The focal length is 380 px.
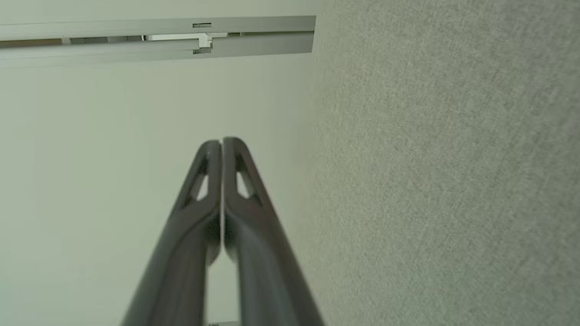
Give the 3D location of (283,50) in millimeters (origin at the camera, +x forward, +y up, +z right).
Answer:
(747, 223, -10)

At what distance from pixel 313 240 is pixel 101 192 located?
62.5 cm

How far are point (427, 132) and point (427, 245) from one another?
0.209 feet

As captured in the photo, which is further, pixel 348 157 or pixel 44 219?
pixel 44 219

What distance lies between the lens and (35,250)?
93.6 cm

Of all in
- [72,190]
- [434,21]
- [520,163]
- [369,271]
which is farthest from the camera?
[72,190]

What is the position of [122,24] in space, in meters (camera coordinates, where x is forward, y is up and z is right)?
(0.636, 0.256, -0.304)

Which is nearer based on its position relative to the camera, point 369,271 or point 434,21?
point 434,21

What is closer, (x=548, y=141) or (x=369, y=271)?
(x=548, y=141)

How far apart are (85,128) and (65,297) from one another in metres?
0.640

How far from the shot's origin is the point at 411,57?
0.231 metres

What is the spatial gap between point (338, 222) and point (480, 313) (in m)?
0.165

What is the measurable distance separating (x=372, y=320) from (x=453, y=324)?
0.323ft

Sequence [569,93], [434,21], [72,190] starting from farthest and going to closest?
1. [72,190]
2. [434,21]
3. [569,93]

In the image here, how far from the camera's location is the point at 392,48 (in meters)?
0.249

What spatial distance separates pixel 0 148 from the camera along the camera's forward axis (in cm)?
71.7

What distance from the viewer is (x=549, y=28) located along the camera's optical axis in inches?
5.94

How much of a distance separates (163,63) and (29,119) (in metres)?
0.310

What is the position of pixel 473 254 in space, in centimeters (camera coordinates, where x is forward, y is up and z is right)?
(20.4, -4.2, 8.5)

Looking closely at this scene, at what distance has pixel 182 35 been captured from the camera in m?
0.677

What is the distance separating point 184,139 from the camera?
823 millimetres

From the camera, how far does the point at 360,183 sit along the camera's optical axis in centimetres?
31.2

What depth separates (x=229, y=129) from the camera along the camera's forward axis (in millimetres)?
828
